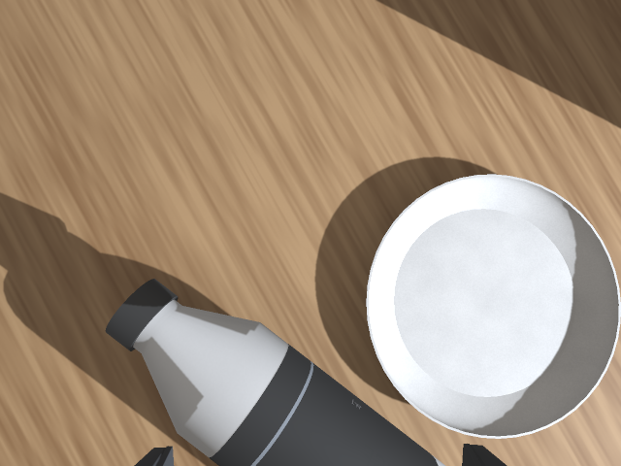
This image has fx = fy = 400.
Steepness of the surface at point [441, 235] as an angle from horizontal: 0 deg
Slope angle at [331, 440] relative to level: 29 deg
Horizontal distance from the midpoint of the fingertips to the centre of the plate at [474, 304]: 4 inches
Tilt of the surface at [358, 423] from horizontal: 55 deg
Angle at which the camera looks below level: 85 deg
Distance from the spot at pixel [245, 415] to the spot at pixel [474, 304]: 5 inches
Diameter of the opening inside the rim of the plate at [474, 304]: 5 inches
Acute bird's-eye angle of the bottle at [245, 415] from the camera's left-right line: 38 deg
